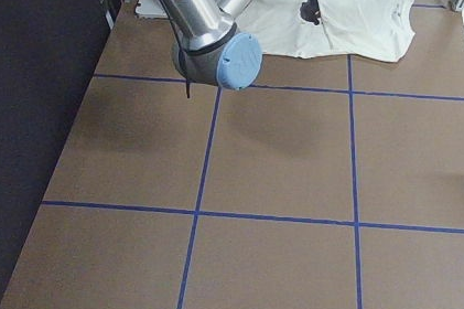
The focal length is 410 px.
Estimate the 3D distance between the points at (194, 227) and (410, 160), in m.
0.60
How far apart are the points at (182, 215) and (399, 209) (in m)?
0.55
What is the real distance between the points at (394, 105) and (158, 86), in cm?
71.7
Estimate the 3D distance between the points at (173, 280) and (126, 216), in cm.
20.2
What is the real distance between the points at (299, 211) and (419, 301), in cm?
33.3
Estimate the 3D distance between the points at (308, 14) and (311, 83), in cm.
30.0
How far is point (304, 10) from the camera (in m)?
1.45
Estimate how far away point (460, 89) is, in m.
1.25
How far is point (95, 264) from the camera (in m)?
0.95
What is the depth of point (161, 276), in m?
0.94
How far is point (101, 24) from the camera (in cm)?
139.3
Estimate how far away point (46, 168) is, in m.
1.12
